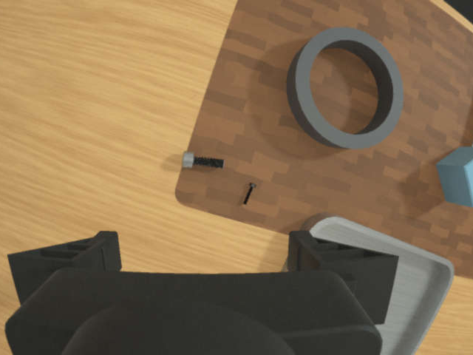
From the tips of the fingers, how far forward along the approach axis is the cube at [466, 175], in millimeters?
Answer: 88 mm
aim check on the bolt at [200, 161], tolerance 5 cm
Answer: yes
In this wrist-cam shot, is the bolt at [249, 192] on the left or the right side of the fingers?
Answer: right
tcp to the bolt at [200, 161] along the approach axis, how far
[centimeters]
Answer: 9.8 cm
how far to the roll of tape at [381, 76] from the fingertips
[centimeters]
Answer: 21.1 cm
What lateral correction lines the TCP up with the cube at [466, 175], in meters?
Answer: right by 0.225 m
